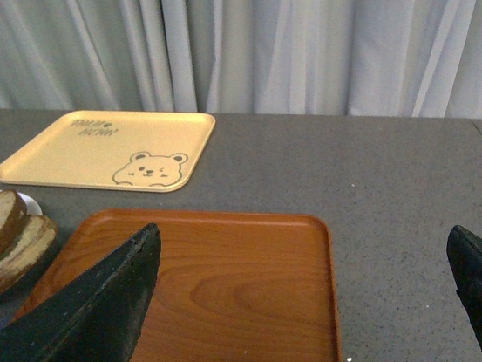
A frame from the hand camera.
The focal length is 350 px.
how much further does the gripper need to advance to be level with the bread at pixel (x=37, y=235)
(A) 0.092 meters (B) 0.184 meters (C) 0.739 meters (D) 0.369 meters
B
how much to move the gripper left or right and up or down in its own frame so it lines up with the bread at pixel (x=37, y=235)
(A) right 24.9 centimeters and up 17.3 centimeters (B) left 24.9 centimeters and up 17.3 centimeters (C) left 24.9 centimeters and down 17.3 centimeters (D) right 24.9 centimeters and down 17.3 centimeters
C
